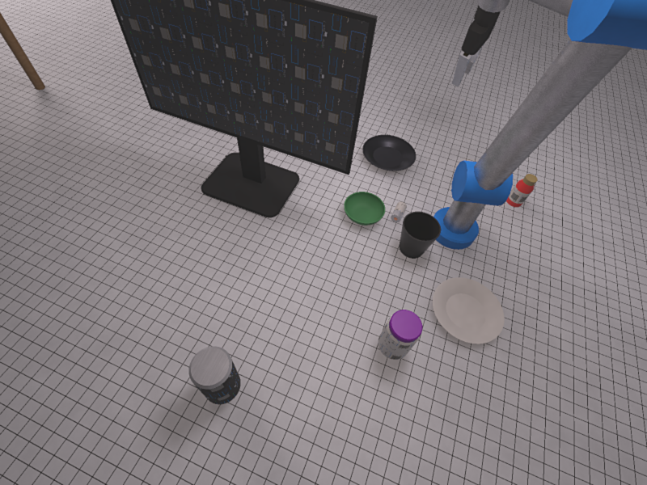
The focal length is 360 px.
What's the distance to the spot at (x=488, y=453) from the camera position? It's about 62 centimeters away.
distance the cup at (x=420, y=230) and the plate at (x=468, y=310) About 21 centimeters apart.
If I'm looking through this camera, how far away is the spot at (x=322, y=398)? Roughly 66 centimeters.
